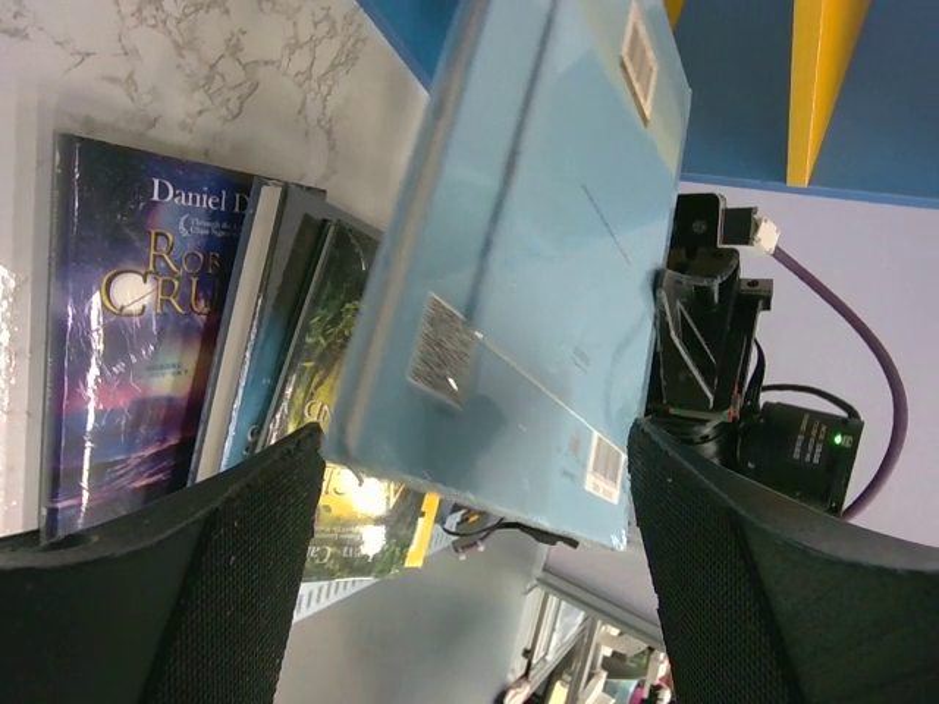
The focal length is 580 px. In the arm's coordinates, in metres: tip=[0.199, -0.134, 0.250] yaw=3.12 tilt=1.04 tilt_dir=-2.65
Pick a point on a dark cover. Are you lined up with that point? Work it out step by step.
Dark cover: pixel (144, 223)
Going straight down, the gripper lands at: (471, 425)
Offset right in the picture ≈ 0.038 m (measured in the arm's xy plane; from this camera angle, the point appears left of the landing spot)
Offset up in the picture ≈ 0.021 m
Picture right, in the arm's axes = (cos(yaw), sin(yaw)) = (cos(3.12), sin(3.12)) = (-1.000, 0.022)
Picture up, in the arm's axes = (-sin(yaw), cos(yaw)) = (-0.022, -1.000)
Move = offset right * picture right + offset up * picture up = 0.038 * (-1.000, 0.022) + 0.021 * (-0.022, -1.000) = (-0.038, -0.020) m
Goal = tip + move = (0.199, -0.134) + (-0.038, -0.020) = (0.161, -0.154) m
Length of the move = sqrt((-0.038)^2 + (-0.020)^2) = 0.043 m
Lined up (within 0.02 m)? 0.043 >= 0.02, so no
